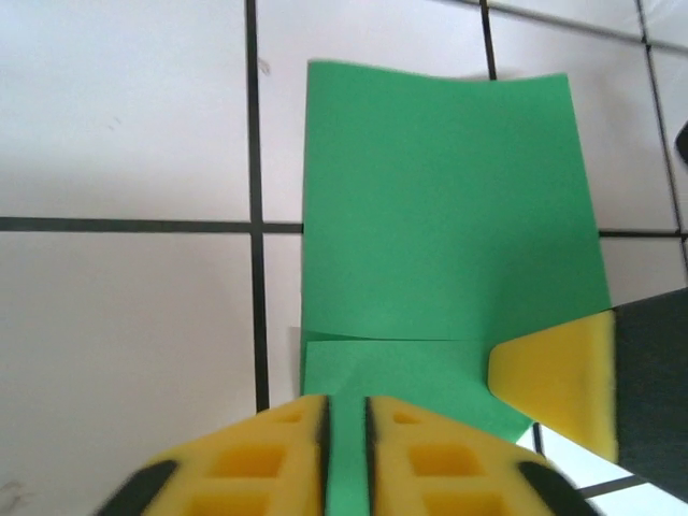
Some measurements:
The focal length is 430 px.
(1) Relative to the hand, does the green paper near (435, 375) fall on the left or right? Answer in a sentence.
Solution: Relative to my fingers, the green paper near (435, 375) is on my right.
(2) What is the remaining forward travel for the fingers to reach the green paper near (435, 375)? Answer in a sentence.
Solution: The along-axis distance from the fingertips to the green paper near (435, 375) works out to 43 mm.
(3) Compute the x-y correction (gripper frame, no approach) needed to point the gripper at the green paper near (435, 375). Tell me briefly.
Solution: Shift 30 mm right and 27 mm down.
